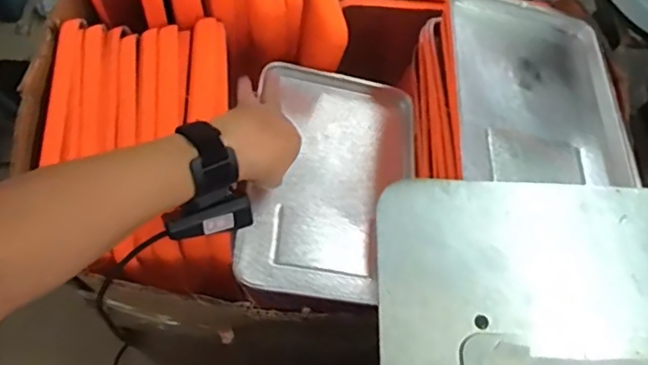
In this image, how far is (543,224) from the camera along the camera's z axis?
41.9cm

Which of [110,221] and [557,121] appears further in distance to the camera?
[557,121]

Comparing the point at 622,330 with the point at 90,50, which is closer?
the point at 622,330

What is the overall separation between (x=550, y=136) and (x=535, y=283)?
21.0 cm

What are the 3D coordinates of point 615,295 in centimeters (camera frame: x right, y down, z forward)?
(20.8, 8.1, 39.9)

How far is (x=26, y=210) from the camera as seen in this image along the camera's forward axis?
35.0cm

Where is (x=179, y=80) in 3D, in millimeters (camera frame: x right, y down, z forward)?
(-144, -101, 553)

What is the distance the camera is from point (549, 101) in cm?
57.8

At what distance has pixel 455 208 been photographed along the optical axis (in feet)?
1.372

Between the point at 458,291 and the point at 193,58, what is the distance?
0.350 meters

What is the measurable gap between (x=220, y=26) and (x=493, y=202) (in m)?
0.336

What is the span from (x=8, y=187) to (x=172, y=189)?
0.339 ft

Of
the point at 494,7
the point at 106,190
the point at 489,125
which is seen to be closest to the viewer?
the point at 106,190

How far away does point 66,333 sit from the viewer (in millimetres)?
929

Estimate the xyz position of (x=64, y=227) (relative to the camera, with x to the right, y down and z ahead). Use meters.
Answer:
(-0.168, 0.029, 0.360)

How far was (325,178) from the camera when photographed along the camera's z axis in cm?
60.2

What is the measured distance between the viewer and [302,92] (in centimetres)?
62.3

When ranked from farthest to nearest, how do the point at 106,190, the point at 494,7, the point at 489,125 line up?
the point at 494,7, the point at 489,125, the point at 106,190

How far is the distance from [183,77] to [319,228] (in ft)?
0.672

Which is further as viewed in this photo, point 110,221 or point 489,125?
point 489,125

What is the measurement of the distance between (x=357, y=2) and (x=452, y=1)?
0.113 metres

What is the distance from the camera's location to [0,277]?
0.330 metres

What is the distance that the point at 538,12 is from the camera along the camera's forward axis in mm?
616
